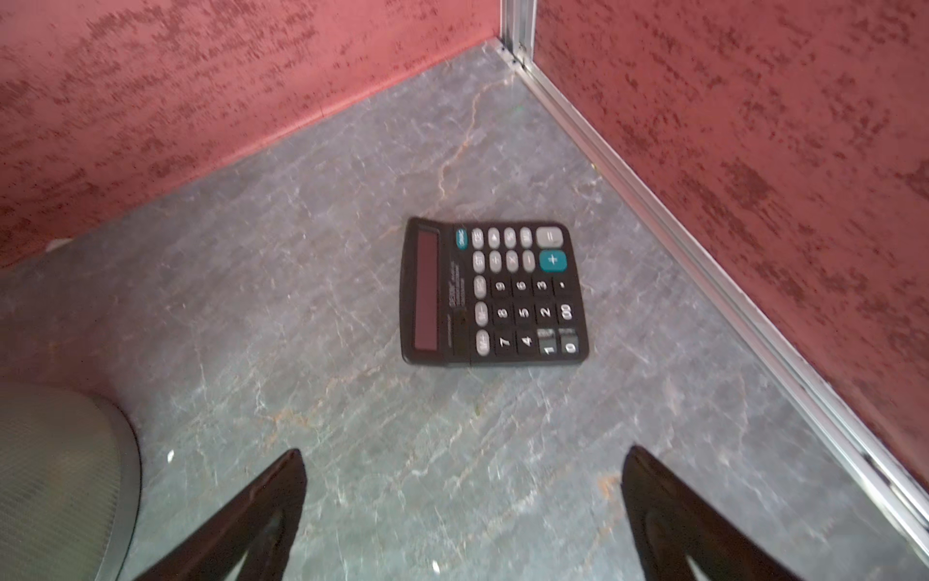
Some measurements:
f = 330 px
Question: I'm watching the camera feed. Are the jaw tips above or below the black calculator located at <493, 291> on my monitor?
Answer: below

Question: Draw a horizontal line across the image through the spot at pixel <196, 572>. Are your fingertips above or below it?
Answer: above

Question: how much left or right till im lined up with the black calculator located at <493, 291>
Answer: right by 2.6 cm

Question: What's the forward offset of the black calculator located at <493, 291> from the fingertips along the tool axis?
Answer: 17.2 cm

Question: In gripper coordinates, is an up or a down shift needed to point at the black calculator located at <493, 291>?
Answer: down

